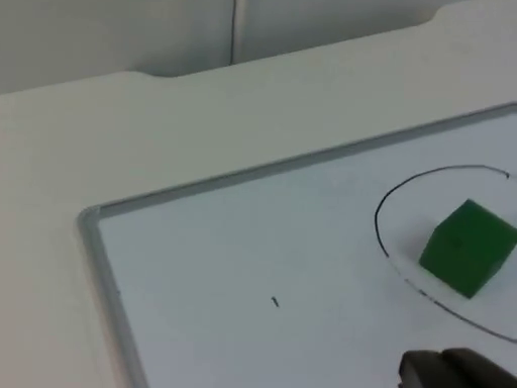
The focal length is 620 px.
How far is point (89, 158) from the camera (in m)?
0.62
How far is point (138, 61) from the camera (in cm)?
72.7
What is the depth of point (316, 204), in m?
0.58
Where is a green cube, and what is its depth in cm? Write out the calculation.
Position in the image: (467, 248)
Endpoints: (444, 282), (492, 213)
Size in pixels = √((492 − 444)² + (282 − 213)²) = 84 px
True size ≈ 6.7 cm
Depth = focal length × true size / size in pixels = 620 × 6.7 / 84 = 49.5 cm
